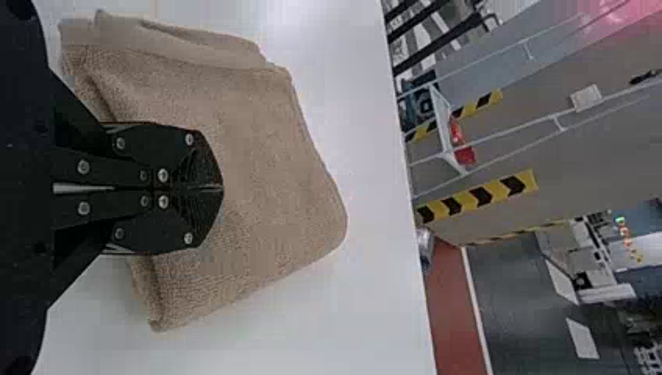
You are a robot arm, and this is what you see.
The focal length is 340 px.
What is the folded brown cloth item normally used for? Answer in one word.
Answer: Drying
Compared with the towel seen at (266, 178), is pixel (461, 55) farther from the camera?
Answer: Yes
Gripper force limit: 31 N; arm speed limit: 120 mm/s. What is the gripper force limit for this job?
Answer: The gripper force limit is 31 N.
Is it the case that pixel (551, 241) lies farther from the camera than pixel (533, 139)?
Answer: Yes
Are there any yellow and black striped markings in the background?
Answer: Yes, there are several.
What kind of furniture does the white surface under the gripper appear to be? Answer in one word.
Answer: Table
